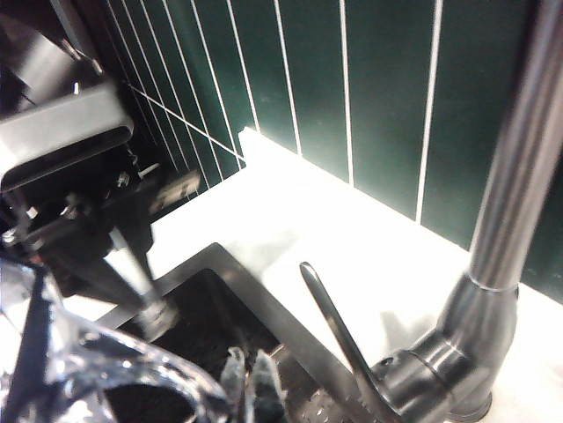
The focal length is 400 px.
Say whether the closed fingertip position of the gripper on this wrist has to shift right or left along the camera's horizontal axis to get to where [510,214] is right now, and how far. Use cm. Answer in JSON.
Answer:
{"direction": "right", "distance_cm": 10.1}

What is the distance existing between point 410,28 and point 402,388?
21.3 cm

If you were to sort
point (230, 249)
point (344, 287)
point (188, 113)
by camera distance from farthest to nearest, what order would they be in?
point (188, 113) → point (230, 249) → point (344, 287)

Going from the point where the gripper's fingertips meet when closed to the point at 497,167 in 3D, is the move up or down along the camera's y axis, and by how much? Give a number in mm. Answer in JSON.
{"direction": "up", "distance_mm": 54}

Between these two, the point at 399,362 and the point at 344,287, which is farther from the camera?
the point at 344,287

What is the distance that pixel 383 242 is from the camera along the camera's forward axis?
1.266 ft

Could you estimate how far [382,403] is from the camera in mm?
214

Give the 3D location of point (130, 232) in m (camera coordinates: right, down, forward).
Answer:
(-0.100, 0.014, 0.257)

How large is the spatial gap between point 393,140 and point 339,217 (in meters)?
0.130

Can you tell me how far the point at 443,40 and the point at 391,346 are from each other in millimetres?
232

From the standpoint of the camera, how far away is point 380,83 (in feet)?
0.973

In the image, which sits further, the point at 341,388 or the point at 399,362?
the point at 341,388

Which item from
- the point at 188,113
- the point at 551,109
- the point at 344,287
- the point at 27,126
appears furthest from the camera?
the point at 188,113

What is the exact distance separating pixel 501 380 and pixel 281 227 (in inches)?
9.93

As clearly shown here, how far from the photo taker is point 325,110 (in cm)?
36.8

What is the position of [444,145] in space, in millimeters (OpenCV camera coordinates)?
(110, -45, 279)

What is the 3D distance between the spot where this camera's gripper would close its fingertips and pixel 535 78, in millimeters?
124

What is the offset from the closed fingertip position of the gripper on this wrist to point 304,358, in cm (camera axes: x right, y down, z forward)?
(2.4, 8.5, 23.5)

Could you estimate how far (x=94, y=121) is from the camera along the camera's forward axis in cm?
20.4

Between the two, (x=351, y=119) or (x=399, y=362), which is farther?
(x=351, y=119)

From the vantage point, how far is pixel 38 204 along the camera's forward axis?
0.822 ft

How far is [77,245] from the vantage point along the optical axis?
0.237 meters

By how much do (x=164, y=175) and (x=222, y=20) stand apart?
216 mm

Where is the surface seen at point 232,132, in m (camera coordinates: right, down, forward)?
(-0.076, -0.109, 0.563)

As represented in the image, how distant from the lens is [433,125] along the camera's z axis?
0.911ft

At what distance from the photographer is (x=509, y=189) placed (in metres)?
0.159

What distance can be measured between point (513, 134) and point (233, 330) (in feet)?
0.980
